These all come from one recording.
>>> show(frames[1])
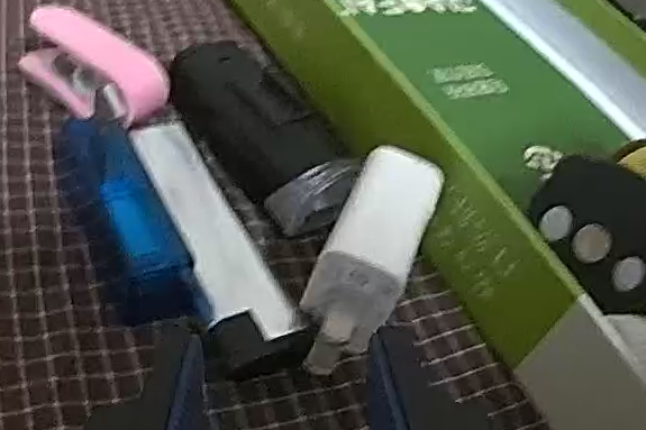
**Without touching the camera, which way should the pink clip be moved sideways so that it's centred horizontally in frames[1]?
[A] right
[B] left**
[A]

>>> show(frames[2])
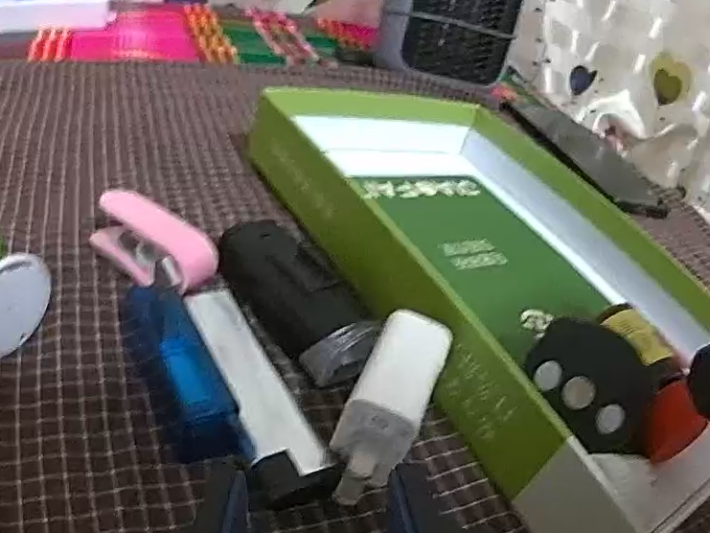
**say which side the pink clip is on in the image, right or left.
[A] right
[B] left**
[B]

